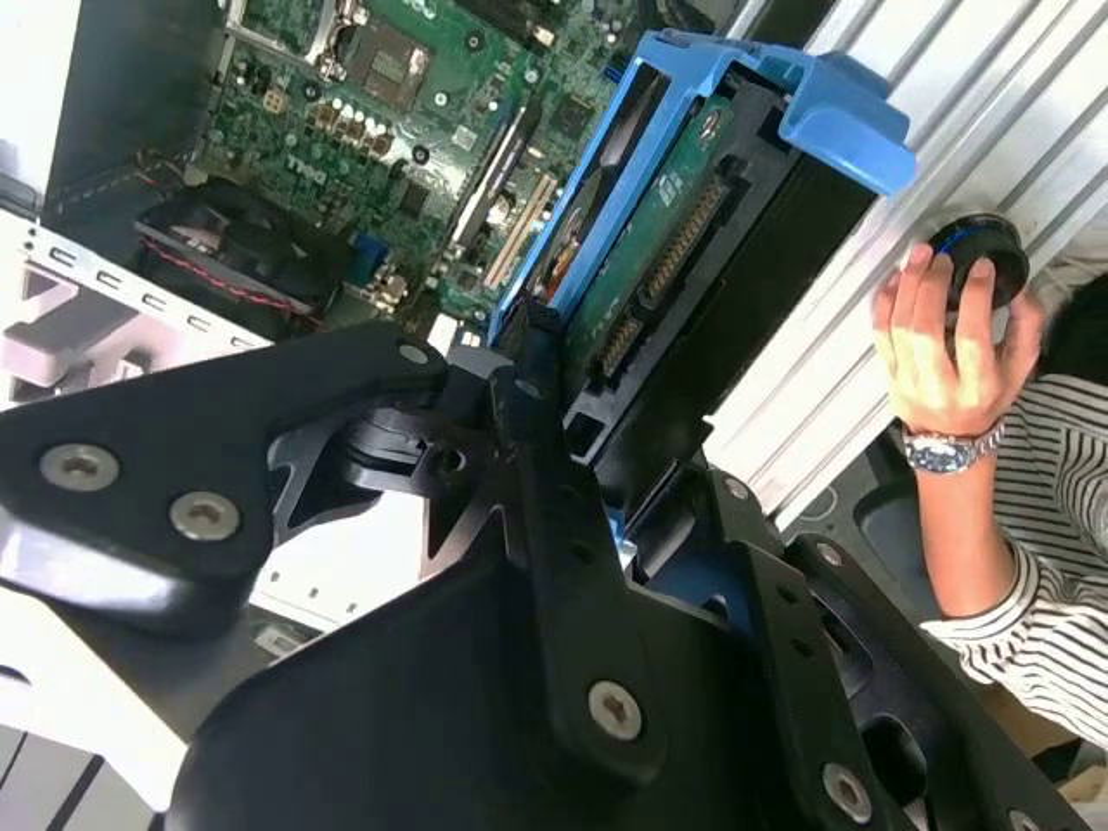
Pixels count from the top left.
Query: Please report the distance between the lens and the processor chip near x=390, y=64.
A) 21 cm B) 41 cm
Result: B
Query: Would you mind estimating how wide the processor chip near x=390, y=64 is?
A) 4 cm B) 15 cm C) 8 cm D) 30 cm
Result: A
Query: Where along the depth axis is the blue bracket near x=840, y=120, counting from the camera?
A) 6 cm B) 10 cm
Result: B
